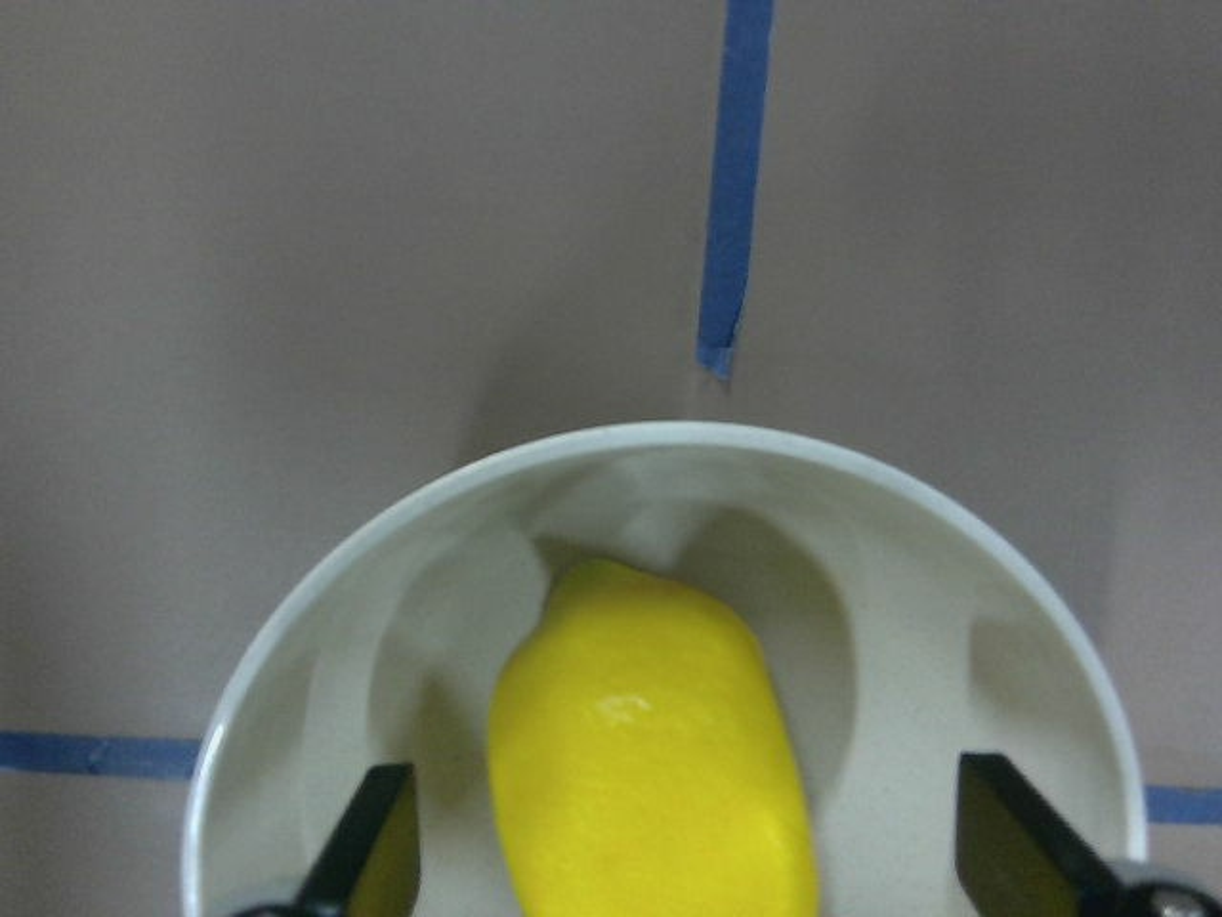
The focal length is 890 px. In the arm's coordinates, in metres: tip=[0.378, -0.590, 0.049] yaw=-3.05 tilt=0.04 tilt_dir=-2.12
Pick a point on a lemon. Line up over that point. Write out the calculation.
Lemon: at (646, 784)
Spot straight below the gripper: (680, 780)
Gap right in the picture ≈ -0.007 m
Gap up in the picture ≈ 0.003 m
Picture right, in the arm's axes = (cos(yaw), sin(yaw)) = (cos(-3.05), sin(-3.05)) = (-0.996, -0.091)
Picture up, in the arm's axes = (-sin(yaw), cos(yaw)) = (0.091, -0.996)
Move = gap right * picture right + gap up * picture up = -0.007 * (-0.996, -0.091) + 0.003 * (0.091, -0.996) = (0.007, -0.002) m
Goal = tip + move = (0.378, -0.590) + (0.007, -0.002) = (0.385, -0.592) m
Length of the move = sqrt(0.007^2 + (-0.002)^2) = 0.007 m
Lined up before moving (within 0.02 m)? 0.007 < 0.02, so yes
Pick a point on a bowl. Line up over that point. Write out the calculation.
Bowl: at (405, 635)
Spot straight below the gripper: (680, 780)
Gap right in the picture ≈ -0.056 m
Gap up in the picture ≈ 0.019 m
Picture right, in the arm's axes = (cos(yaw), sin(yaw)) = (cos(-3.05), sin(-3.05)) = (-0.996, -0.091)
Picture up, in the arm's axes = (-sin(yaw), cos(yaw)) = (0.091, -0.996)
Move = gap right * picture right + gap up * picture up = -0.056 * (-0.996, -0.091) + 0.019 * (0.091, -0.996) = (0.058, -0.014) m
Goal = tip + move = (0.378, -0.590) + (0.058, -0.014) = (0.436, -0.604) m
Length of the move = sqrt(0.058^2 + (-0.014)^2) = 0.060 m
Lined up before moving (within 0.02 m)? 0.060 >= 0.02, so no
